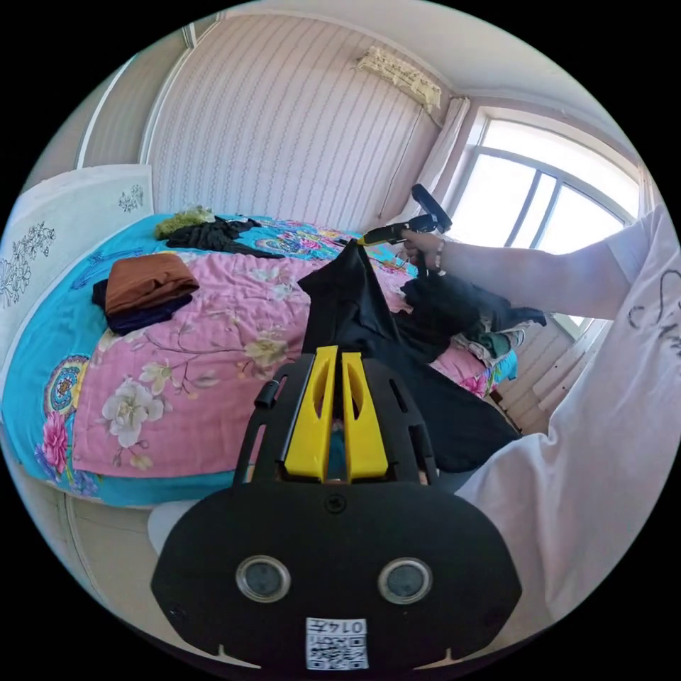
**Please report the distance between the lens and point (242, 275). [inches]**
around 27.6 in

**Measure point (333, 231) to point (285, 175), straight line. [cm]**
around 81.0 cm

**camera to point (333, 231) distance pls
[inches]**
around 75.9 in

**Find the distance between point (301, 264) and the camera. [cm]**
around 95.9 cm

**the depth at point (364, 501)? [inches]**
around 1.8 in

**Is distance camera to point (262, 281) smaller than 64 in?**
yes

